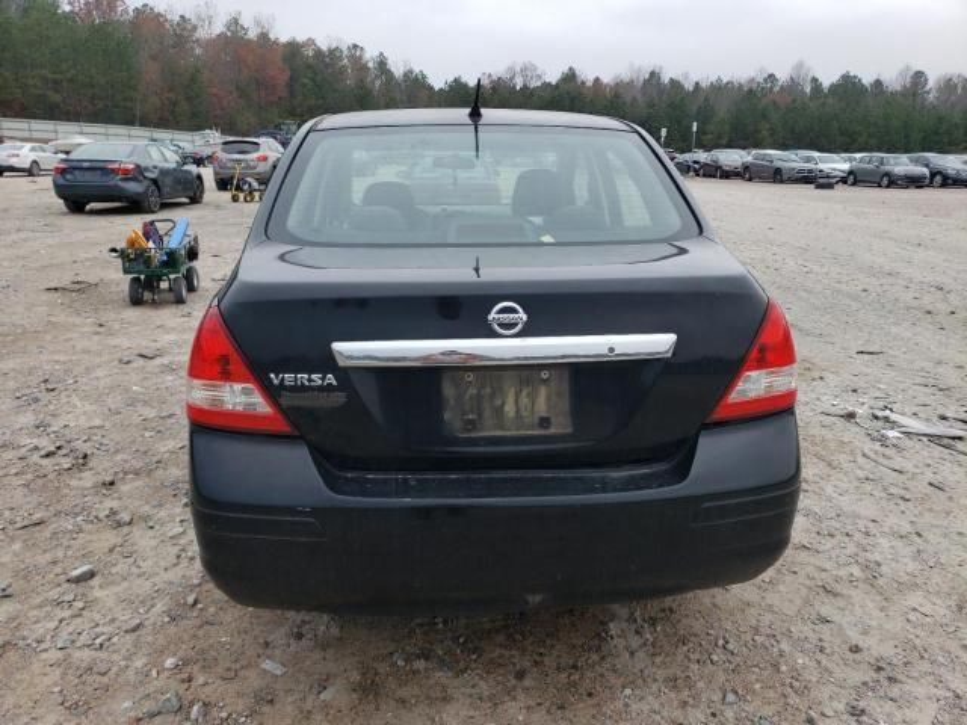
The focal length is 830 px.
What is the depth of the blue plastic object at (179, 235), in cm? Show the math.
Edges: (185, 217), (171, 248)
Actual size ≈ 33.6 cm
Size in pixels = √((185 − 171)² + (248 − 217)²) = 34 px
Distance from the camera = focal length × actual size / size in pixels = 830 × 33.6 / 34 = 820.2 cm
